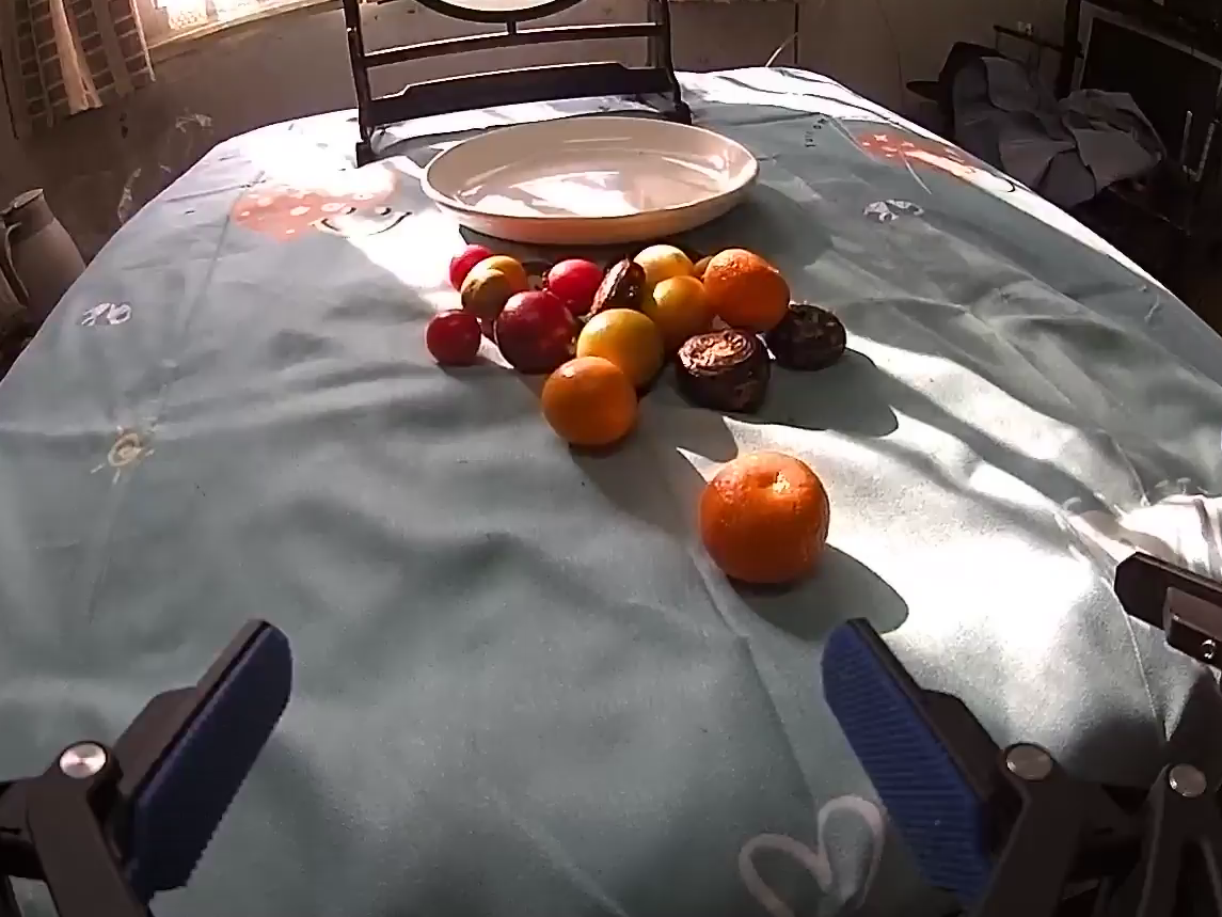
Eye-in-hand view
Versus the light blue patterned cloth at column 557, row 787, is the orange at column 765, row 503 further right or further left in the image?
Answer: right
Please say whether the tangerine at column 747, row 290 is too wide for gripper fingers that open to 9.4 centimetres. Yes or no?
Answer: no
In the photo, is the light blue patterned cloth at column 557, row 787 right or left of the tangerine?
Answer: left
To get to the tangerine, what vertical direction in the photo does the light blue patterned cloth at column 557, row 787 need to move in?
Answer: up
